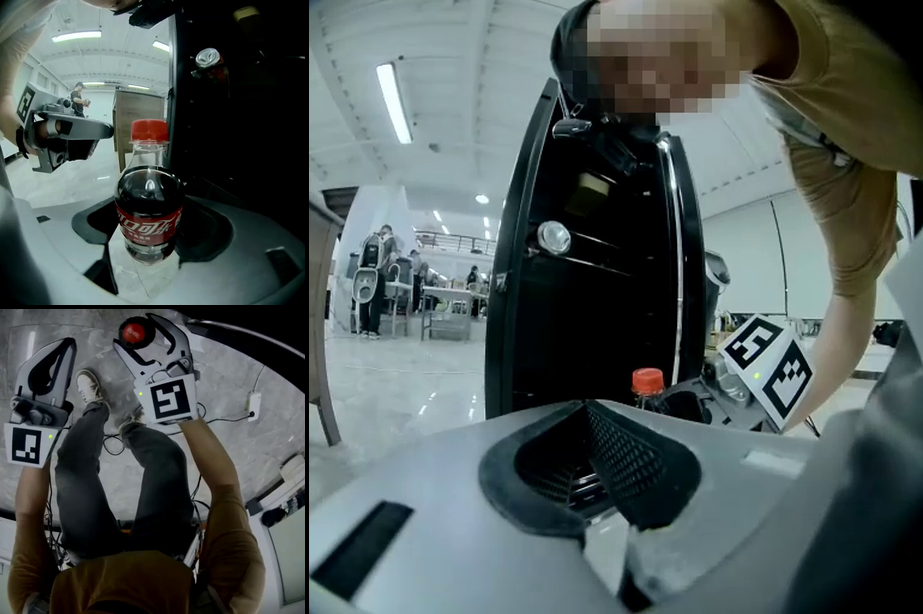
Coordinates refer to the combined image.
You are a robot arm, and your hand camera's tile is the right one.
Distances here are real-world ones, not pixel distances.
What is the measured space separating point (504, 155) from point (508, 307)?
3315 millimetres

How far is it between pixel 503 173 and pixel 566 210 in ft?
10.461

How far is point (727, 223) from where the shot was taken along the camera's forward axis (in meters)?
3.024

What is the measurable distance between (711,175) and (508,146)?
10.627 ft

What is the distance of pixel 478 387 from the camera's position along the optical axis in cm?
90.9

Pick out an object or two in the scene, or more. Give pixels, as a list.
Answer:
- black fridge (598,265)

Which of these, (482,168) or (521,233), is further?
(482,168)

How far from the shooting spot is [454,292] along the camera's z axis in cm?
196.3

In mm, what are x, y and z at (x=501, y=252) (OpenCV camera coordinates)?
(-141, -70, 193)

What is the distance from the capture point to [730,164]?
224.8 cm

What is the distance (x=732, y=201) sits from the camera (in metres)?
2.772

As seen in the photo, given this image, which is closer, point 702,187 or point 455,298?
point 455,298

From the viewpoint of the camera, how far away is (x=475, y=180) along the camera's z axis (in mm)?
2277

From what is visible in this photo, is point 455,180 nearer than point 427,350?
No

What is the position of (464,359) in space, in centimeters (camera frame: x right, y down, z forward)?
(-150.4, 53.7, 139.4)

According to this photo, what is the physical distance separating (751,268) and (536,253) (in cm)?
360.2

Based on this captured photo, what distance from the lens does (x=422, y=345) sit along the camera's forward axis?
4.679 ft

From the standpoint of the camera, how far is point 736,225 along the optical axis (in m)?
2.911
